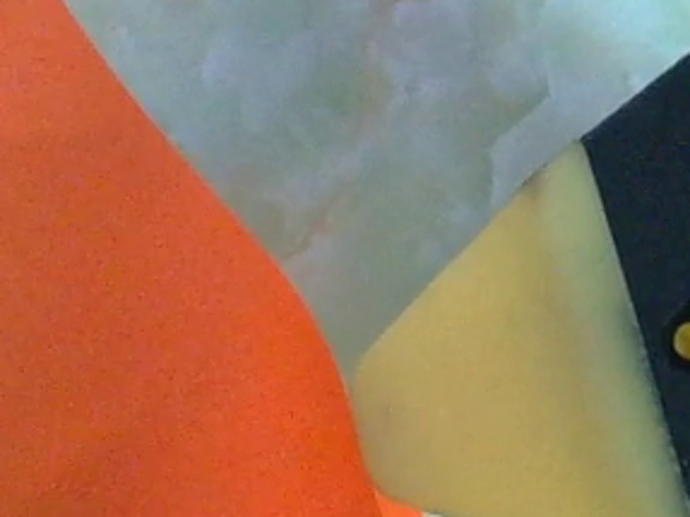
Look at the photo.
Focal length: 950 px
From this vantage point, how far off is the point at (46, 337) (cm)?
Roughly 12.5 cm.
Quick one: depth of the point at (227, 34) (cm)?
Roughly 15.0 cm.
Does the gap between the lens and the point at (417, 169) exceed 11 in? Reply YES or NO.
NO.
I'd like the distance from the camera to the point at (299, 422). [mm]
Roughly 135 mm.
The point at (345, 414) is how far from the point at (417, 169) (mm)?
Roughly 44 mm.
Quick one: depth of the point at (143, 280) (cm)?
Roughly 13.2 cm.
